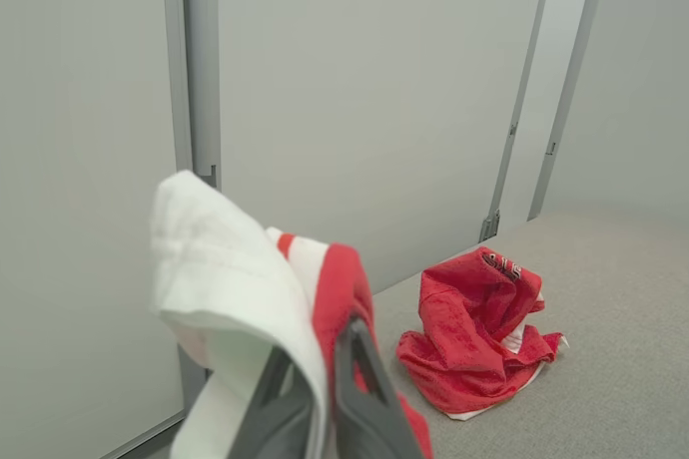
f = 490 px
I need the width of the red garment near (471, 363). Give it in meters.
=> Around 0.161 m.
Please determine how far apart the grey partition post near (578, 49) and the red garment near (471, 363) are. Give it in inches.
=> Around 43.7 in.
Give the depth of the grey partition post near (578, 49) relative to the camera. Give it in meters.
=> Around 1.197 m.
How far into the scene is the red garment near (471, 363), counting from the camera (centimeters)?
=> Around 46.3 cm.
